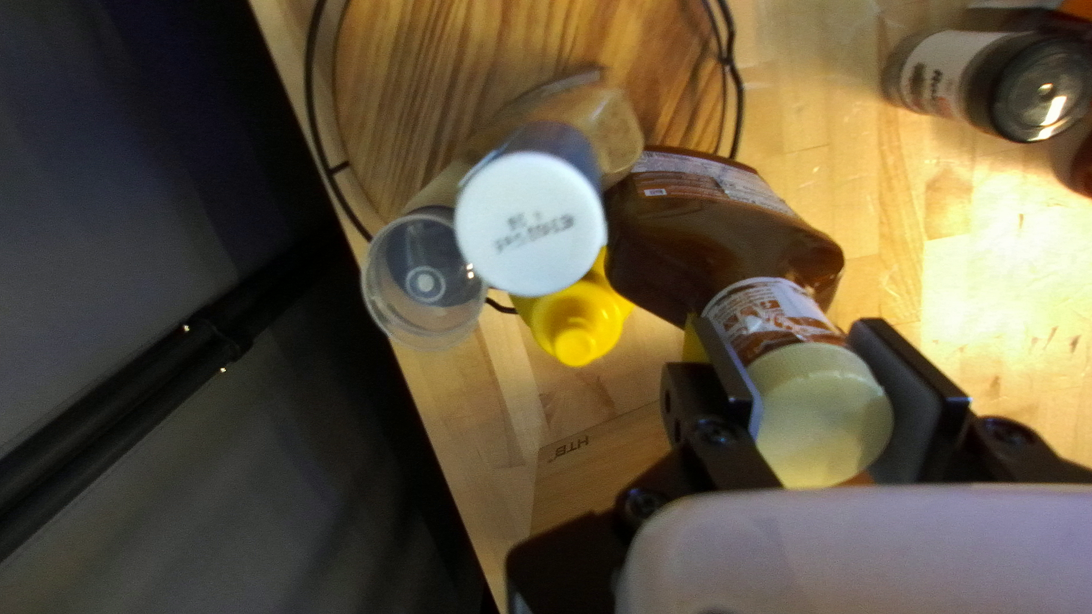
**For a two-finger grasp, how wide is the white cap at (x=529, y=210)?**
1.6 inches

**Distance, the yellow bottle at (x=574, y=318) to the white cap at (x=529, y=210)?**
3.5 inches

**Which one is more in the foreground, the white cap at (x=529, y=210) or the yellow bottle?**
The white cap

